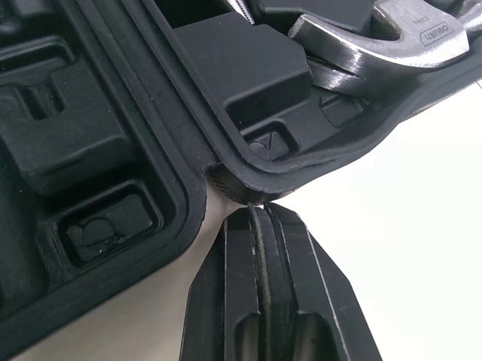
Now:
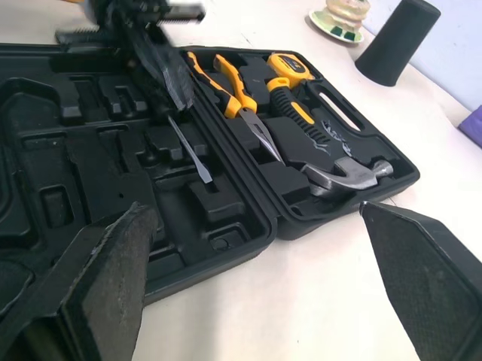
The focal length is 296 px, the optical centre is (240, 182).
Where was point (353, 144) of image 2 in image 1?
out of view
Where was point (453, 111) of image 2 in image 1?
out of view
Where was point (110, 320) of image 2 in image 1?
on the gripper
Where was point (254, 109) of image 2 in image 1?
out of view
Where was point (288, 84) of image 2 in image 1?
out of view
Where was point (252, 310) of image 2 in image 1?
out of view
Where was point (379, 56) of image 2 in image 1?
out of view
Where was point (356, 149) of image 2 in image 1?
out of view
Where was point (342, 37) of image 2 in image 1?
out of view
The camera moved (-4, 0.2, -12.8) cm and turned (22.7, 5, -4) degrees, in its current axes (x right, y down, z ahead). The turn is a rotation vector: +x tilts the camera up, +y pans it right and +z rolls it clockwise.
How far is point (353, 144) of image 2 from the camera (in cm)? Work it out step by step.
Match in image 1: out of view, so can't triangulate
Estimated depth: about 29.4 cm
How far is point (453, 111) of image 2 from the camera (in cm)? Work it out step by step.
Match in image 1: out of view, so can't triangulate
Estimated depth: about 51.0 cm
